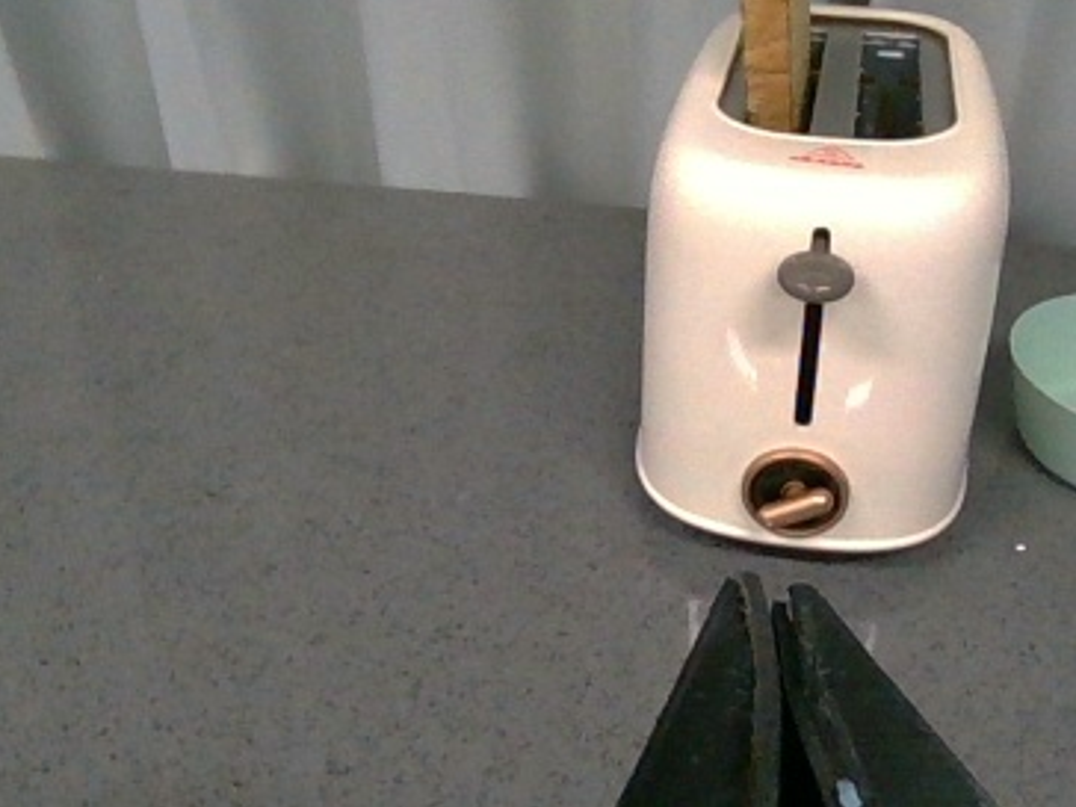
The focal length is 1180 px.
the toaster at (x=823, y=255) how wide
The breadth of the toaster at (x=823, y=255) is about 119 millimeters.
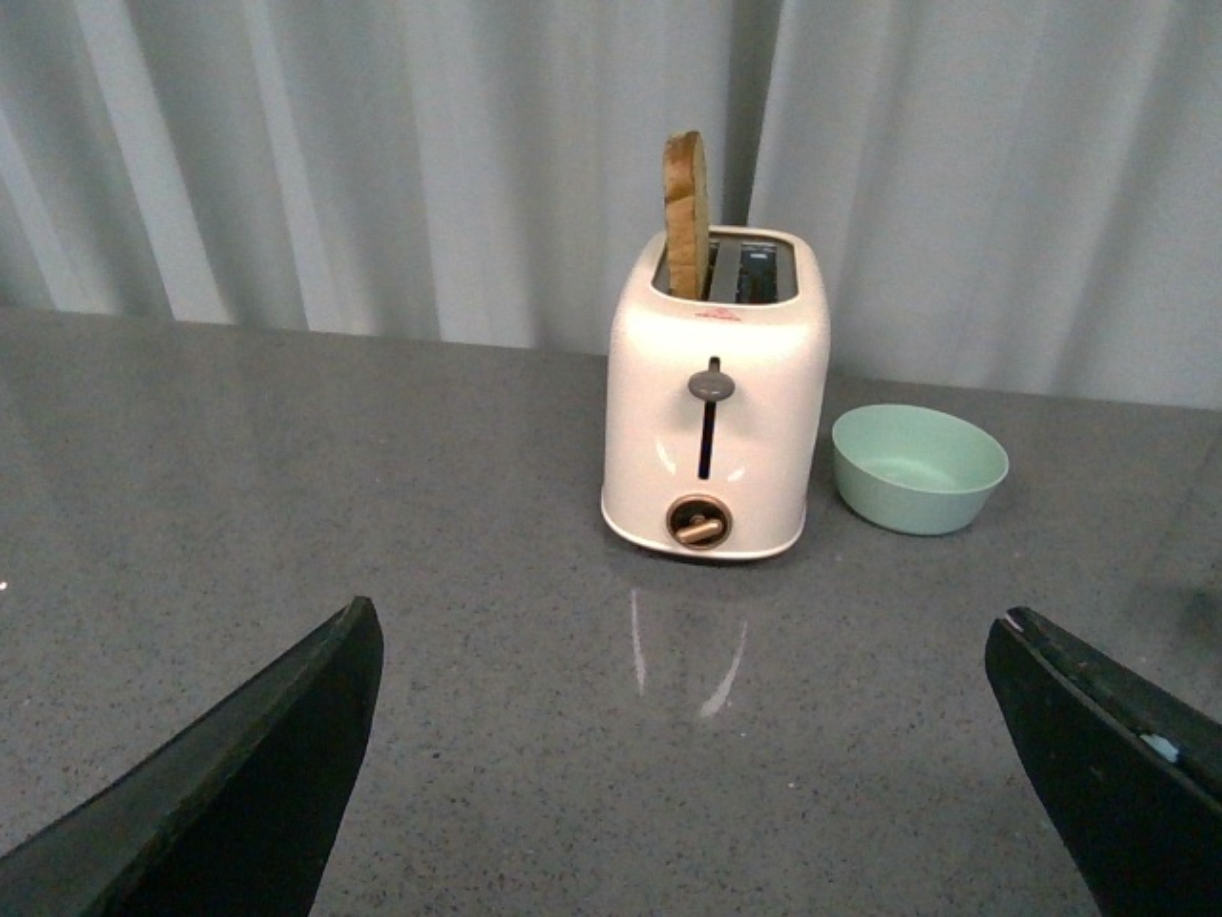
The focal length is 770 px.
the mint-green bowl at (x=919, y=469) how wide
The breadth of the mint-green bowl at (x=919, y=469) is about 115 millimeters.
